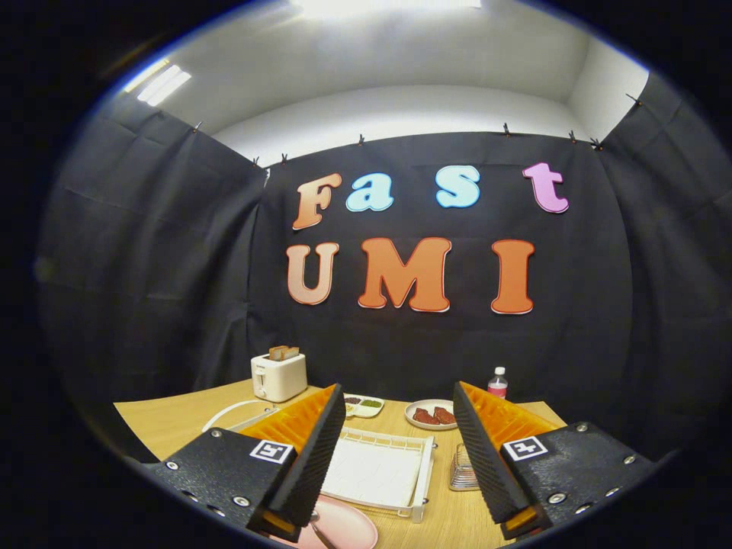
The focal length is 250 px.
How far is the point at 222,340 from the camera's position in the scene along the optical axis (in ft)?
3.15

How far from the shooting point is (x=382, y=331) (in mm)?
857

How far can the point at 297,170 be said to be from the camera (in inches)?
47.18

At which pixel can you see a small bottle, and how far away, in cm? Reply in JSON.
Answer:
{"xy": [497, 383], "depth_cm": 56.0}

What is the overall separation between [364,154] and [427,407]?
1203mm

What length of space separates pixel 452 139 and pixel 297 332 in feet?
3.81

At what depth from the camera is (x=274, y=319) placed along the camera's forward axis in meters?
1.05

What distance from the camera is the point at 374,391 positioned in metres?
0.82

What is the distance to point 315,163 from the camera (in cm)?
116.2

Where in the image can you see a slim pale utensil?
(319, 534)

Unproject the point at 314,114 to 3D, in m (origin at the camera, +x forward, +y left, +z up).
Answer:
(1.524, 0.449, 1.410)

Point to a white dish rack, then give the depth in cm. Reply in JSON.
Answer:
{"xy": [377, 469], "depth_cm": 33.7}

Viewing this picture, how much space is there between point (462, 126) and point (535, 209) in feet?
2.52

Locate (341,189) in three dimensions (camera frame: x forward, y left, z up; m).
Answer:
(1.050, 0.115, 0.432)

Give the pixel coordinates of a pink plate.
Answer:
(348, 526)

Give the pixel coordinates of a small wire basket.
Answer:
[462,473]

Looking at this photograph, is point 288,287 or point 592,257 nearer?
point 592,257

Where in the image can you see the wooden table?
(162, 427)

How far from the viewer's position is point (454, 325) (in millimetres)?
769

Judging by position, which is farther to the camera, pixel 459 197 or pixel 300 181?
pixel 300 181

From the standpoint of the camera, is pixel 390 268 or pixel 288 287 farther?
pixel 288 287

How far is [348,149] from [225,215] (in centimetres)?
70.3

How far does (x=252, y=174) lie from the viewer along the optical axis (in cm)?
119.2
